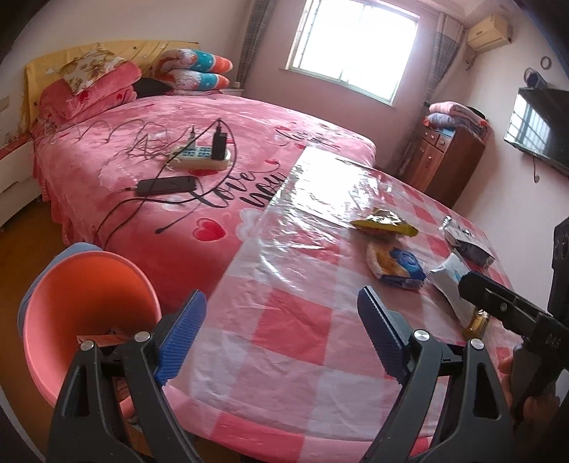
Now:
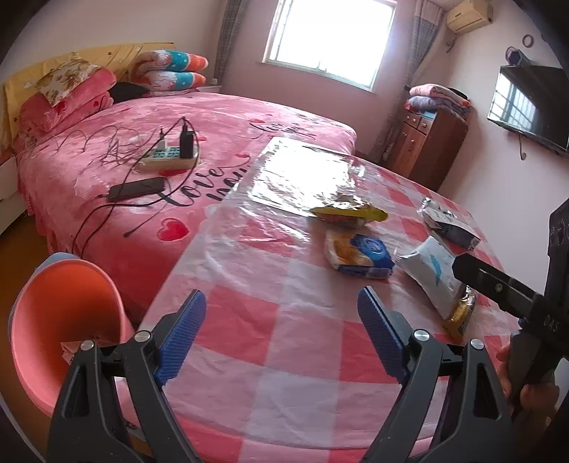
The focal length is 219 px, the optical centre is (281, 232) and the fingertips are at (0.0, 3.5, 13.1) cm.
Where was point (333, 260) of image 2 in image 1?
[376, 270]
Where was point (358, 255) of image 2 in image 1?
[397, 267]
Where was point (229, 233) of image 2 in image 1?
[280, 238]
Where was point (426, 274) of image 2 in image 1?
[451, 287]
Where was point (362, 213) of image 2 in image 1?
[401, 228]
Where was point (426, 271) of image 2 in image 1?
[451, 285]
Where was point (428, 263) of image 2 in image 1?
[453, 277]
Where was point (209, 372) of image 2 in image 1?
[273, 372]
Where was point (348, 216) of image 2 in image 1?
[388, 230]
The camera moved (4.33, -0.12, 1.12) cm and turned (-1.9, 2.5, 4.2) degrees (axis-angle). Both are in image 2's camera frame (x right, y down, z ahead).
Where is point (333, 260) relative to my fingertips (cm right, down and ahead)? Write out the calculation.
Same point in image 1: (376, 270)
Lens distortion: too large to triangulate
Depth by eye ≈ 20.7 cm
Right of the camera = (x − centre x) × depth ÷ focal length = (333 − 281) × 20.7 ÷ 219 = 4.9 cm
Down from the camera = (y − centre y) × depth ÷ focal length = (260 − 232) × 20.7 ÷ 219 = 2.6 cm
Offset = (right, down, depth) − fingertips = (4.9, 2.6, 20.7) − (0.0, 3.5, 13.1) = (4.9, -0.9, 7.6) cm
Between the fingers? no
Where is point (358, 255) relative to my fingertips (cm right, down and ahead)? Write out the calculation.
Same point in image 1: (397, 267)
Lens distortion: too large to triangulate
Depth by eye ≈ 21.0 cm
Right of the camera ≈ 7.8 cm
Down from the camera ≈ 2.4 cm
Offset = (right, down, depth) − fingertips = (7.8, 2.4, 21.0) − (0.0, 3.5, 13.1) = (7.8, -1.1, 7.9) cm
Between the fingers? no
